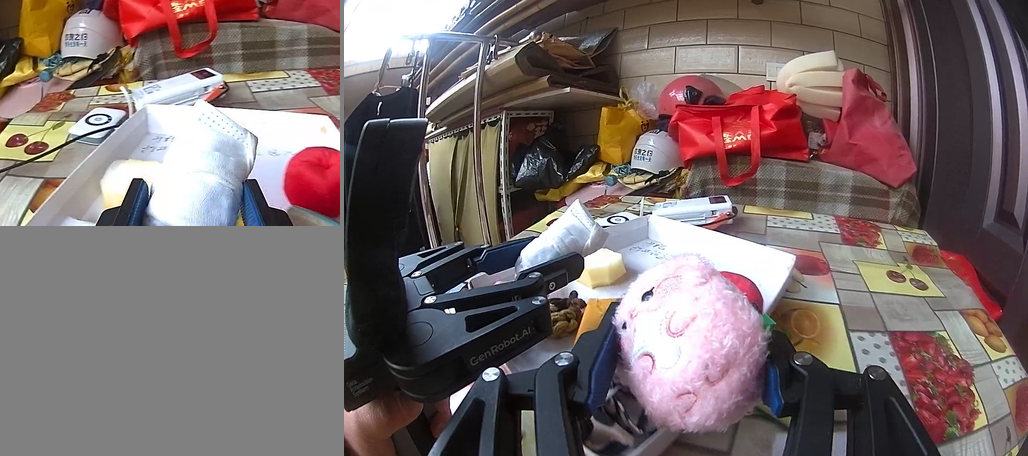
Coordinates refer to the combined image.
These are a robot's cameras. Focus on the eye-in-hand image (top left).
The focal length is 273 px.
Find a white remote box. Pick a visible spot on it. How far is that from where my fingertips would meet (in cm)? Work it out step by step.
Where the fingertips would meet: at (192, 192), depth ≈ 13.1 cm
White remote box: at (183, 91), depth ≈ 42.3 cm
Forward = object depth - fingertip depth = 42.3 - 13.1 = 29.2 cm
Right of the fingertips ≈ -1.5 cm
Down from the fingertips ≈ -8.2 cm
Total distance = sqrt(forward^2 + right^2 + down^2) = sqrt(29.2^2 + (-1.5)^2 + (-8.2)^2) = 30.4 cm
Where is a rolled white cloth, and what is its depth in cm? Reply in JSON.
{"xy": [196, 186], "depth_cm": 10.3}
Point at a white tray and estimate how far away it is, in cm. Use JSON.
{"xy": [73, 182], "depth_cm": 21.6}
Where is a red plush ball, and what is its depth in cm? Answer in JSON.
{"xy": [322, 182], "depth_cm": 19.1}
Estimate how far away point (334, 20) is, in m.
0.657
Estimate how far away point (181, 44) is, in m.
0.681
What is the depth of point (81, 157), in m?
0.319
